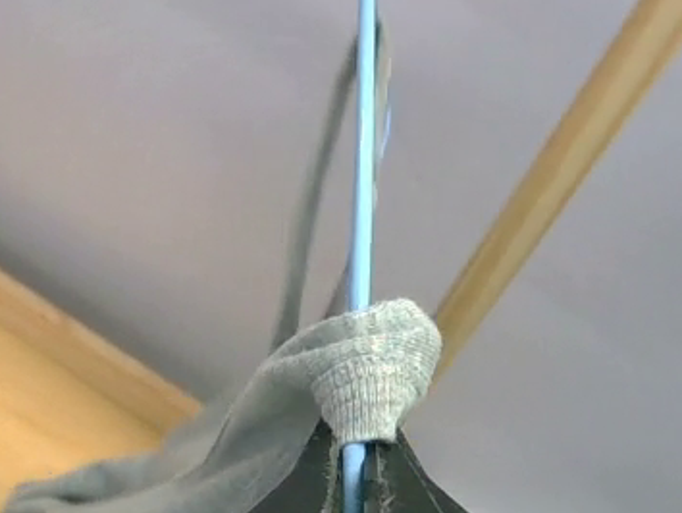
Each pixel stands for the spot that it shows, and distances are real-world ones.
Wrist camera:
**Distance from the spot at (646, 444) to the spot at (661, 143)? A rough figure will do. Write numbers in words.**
Nine inches.

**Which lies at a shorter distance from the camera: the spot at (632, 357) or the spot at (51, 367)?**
The spot at (632, 357).

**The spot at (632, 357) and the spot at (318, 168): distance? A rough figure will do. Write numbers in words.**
Ten inches.

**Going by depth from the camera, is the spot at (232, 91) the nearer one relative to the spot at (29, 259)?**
Yes.

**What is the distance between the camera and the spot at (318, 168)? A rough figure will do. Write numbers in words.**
Twenty inches.

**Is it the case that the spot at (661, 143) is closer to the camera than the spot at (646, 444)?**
Yes.

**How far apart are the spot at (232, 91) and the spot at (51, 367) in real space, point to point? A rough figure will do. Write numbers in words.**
Twelve inches.

